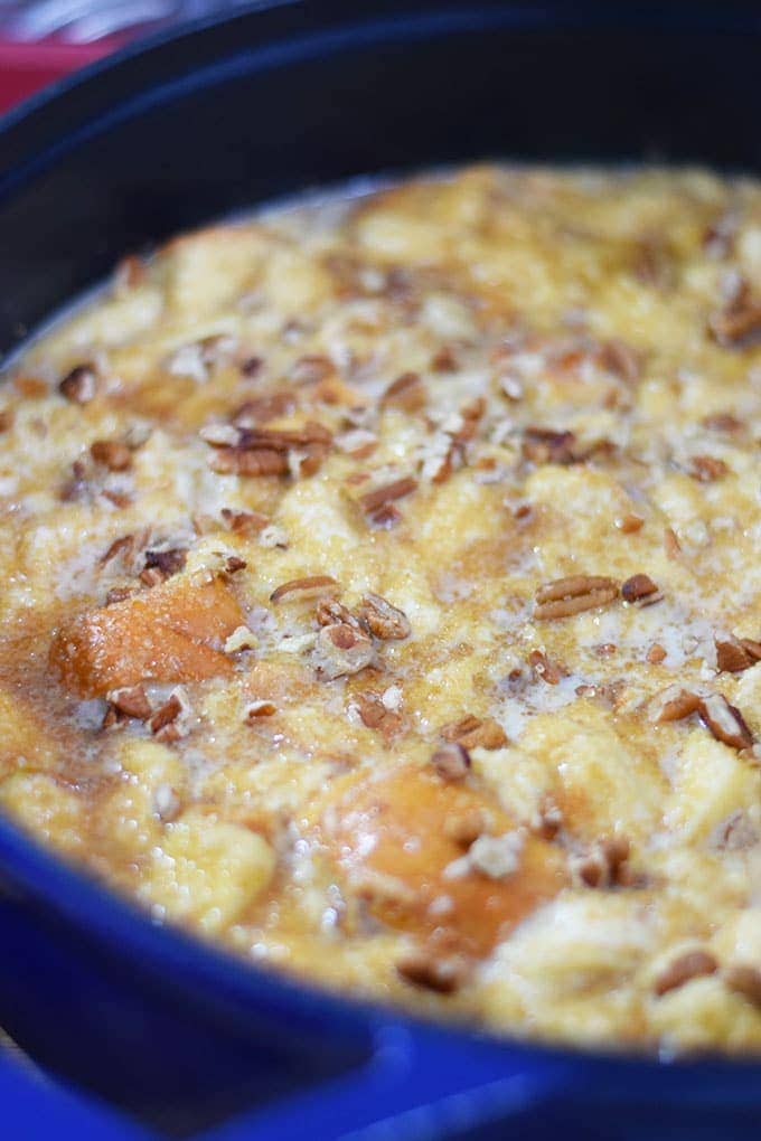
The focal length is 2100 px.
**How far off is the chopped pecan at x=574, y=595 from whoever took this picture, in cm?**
It's roughly 54.5 cm from the lens.

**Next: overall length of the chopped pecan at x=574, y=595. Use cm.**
I'd guess 2.2 cm.

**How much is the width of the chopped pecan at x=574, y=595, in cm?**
Approximately 1.0 cm.

